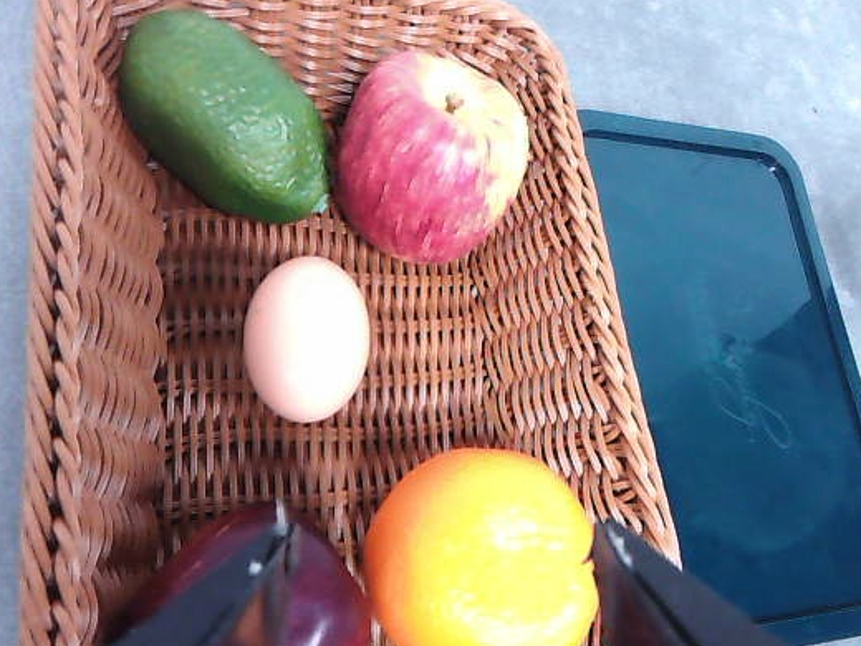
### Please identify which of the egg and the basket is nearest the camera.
The basket.

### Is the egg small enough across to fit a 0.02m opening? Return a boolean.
False

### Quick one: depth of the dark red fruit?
Estimated at 0.203m.

